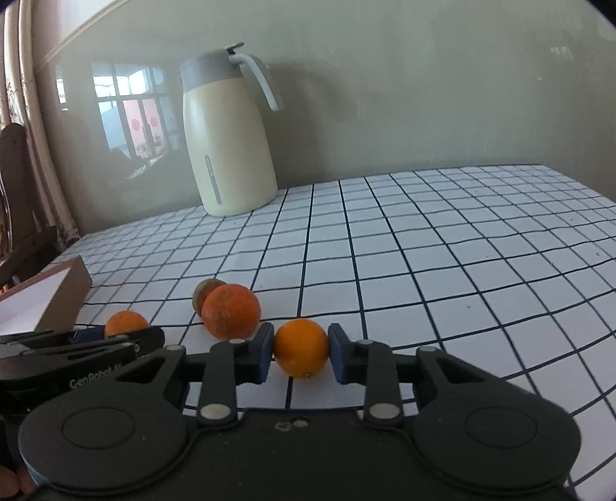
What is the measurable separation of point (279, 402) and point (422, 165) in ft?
1.669

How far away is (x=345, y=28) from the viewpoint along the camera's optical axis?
39.2 cm

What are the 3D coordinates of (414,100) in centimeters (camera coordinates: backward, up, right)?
(-44.7, 30.0, 20.9)

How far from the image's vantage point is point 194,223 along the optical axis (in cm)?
46.2

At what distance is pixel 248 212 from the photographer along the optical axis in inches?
17.62

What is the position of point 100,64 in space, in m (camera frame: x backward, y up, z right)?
(-0.425, 0.462, -0.473)

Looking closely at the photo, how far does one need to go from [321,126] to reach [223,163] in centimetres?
20.6

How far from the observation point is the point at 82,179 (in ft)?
1.863

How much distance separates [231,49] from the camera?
0.349 metres

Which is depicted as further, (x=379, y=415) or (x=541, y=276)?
(x=541, y=276)

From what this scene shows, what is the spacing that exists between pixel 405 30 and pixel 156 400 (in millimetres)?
606

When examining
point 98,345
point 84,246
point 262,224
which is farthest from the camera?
point 84,246

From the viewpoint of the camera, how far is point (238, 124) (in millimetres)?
389

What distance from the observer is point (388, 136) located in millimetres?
487

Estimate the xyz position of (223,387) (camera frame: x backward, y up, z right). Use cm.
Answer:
(-6.7, -3.2, -2.0)

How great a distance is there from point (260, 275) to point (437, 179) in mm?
345

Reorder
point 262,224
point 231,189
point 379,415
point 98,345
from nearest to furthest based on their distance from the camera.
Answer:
1. point 379,415
2. point 98,345
3. point 262,224
4. point 231,189

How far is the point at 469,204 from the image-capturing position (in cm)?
32.8

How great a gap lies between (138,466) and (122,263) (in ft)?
1.383

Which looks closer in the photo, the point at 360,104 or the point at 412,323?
the point at 412,323

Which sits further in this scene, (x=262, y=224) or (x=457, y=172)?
(x=457, y=172)

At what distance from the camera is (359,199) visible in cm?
40.8

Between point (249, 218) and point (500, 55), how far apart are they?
1.975 ft
